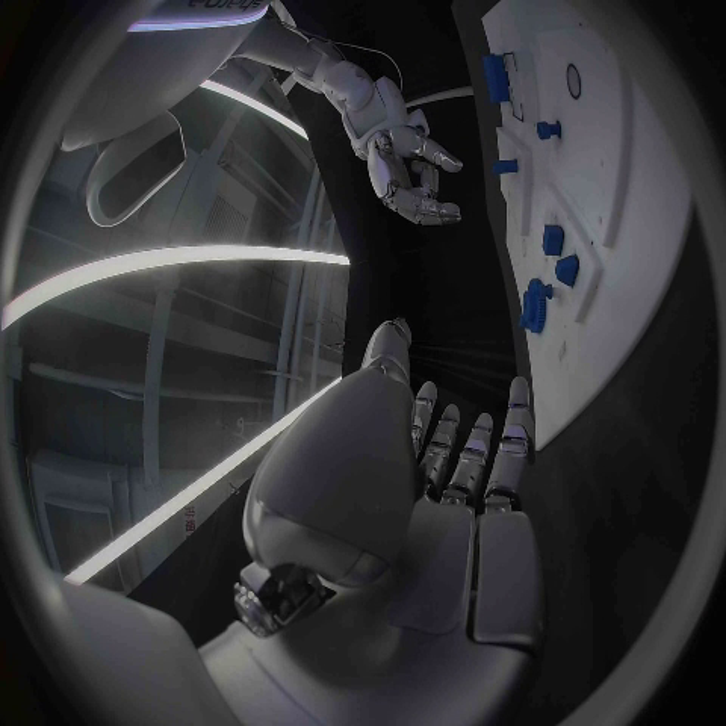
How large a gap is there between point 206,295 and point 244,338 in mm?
558

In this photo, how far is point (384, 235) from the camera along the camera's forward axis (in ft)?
4.864

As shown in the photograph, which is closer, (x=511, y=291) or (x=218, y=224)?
(x=511, y=291)

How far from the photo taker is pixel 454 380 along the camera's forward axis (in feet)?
3.835

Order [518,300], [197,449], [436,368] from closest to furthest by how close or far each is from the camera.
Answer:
[518,300], [436,368], [197,449]

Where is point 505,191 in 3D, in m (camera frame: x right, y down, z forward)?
(0.236, -0.233, 0.247)

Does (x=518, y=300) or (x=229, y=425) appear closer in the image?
(x=518, y=300)

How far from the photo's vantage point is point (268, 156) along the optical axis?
2.039 m

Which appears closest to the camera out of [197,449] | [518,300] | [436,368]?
[518,300]

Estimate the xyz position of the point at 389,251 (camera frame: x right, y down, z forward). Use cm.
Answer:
(19.6, -74.0, 157.1)

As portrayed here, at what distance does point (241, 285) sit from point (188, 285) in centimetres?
58.4

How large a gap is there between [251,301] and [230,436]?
1252 mm

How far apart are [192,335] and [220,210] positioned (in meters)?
1.199

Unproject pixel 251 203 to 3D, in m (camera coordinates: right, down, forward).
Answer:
(-1.430, -1.618, 2.022)

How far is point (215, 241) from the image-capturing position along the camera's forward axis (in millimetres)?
1744

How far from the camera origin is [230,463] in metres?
1.272

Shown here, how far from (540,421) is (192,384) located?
242.7 cm

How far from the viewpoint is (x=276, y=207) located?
2270 mm

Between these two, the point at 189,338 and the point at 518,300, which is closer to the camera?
the point at 518,300

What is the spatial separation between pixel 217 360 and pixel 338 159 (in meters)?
1.886

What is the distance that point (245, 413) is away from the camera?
2076mm

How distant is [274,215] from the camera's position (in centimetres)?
227.4

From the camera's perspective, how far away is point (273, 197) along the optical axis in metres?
2.209
